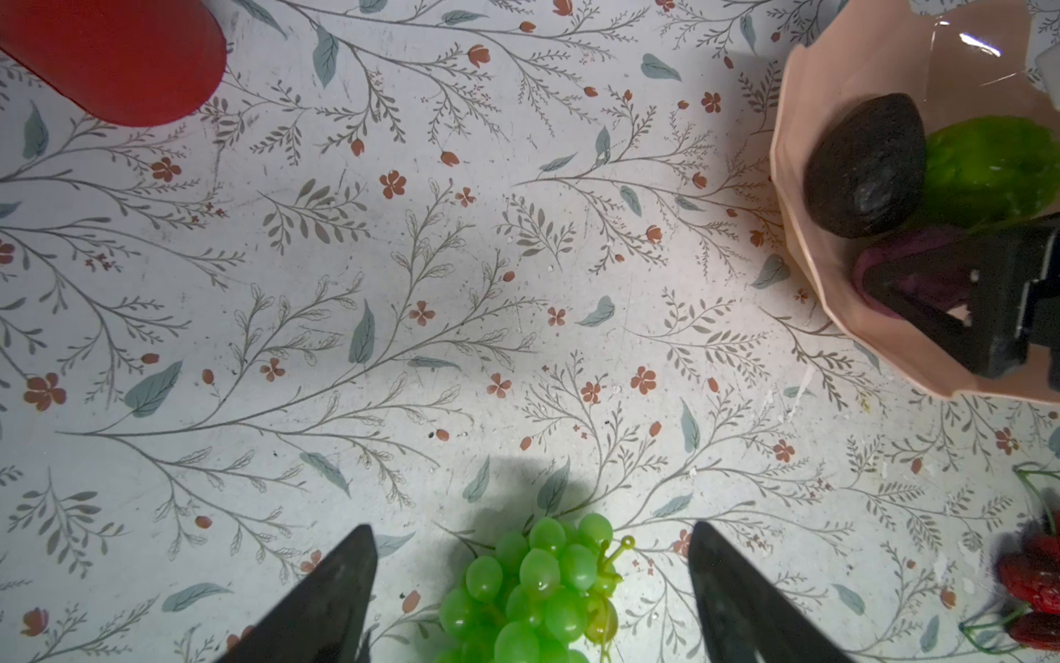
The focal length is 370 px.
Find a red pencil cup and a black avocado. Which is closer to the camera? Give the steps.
Red pencil cup: pixel (130, 58), depth ≈ 18.7 cm
Black avocado: pixel (867, 167), depth ≈ 22.5 cm
Comparison: 18.7 < 22.5
Closer: red pencil cup
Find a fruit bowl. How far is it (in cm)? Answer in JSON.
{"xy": [951, 58], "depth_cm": 25.1}
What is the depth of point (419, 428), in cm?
21.8
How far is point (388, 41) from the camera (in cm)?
24.7
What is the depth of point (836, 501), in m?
0.247
